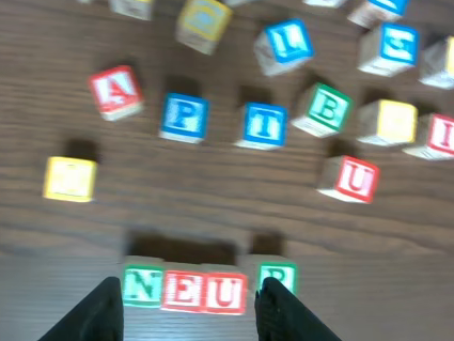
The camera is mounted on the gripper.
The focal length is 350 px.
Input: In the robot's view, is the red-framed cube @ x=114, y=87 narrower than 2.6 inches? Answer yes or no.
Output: yes
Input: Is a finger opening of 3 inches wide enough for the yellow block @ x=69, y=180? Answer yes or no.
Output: yes
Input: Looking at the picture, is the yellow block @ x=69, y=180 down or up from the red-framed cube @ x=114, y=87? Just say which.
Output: down
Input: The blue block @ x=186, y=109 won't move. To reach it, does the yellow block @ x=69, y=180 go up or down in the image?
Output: up
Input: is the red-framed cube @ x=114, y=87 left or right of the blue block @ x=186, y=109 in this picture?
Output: left
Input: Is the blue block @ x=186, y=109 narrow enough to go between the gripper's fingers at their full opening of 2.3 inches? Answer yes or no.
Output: yes
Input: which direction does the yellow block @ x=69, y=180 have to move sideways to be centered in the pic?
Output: right
